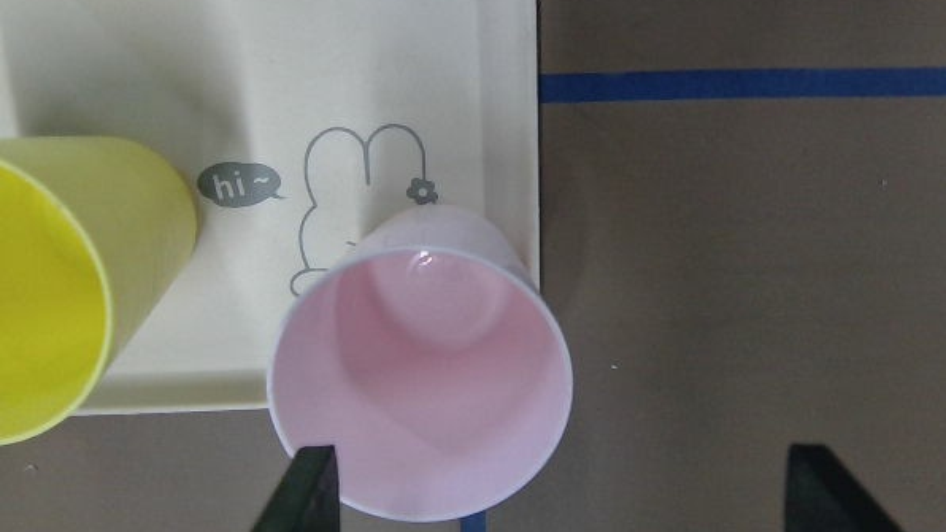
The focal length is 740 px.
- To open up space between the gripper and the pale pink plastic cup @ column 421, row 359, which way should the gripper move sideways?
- right
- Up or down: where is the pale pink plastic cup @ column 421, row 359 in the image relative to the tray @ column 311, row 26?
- down
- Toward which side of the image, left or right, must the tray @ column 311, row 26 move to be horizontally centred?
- right
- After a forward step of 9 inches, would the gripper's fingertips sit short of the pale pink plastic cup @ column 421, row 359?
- no
